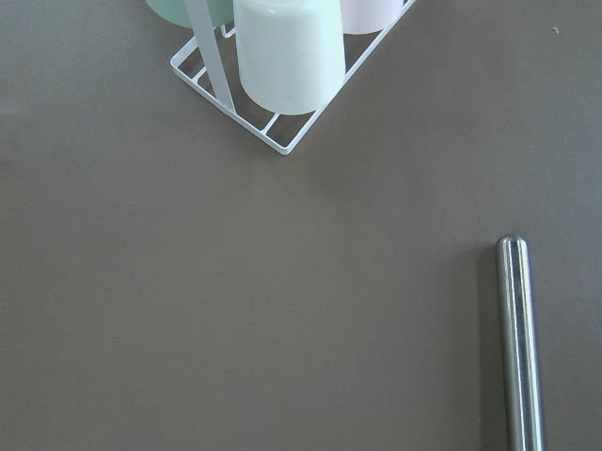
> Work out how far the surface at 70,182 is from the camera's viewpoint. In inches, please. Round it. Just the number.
15
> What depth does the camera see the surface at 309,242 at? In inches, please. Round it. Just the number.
15
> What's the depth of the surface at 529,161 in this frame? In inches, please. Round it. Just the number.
15
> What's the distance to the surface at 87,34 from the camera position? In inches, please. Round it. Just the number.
16
